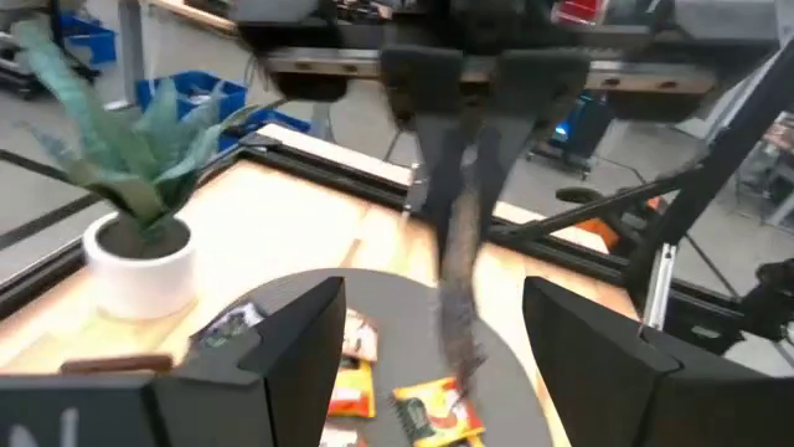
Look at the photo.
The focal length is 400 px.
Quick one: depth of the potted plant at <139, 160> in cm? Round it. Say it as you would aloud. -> Thirty-two centimetres.
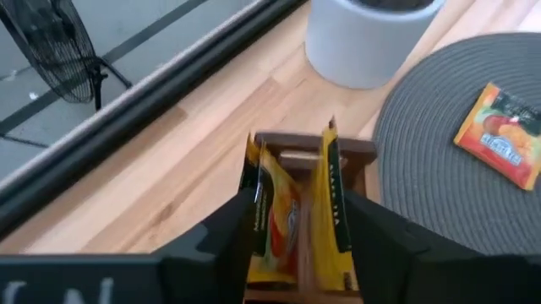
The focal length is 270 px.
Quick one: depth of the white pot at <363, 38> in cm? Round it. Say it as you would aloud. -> Twenty centimetres.
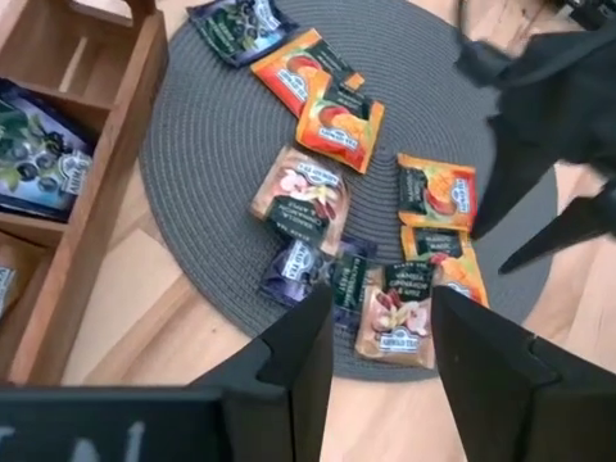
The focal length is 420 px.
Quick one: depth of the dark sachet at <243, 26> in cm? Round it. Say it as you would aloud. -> Thirty-four centimetres.
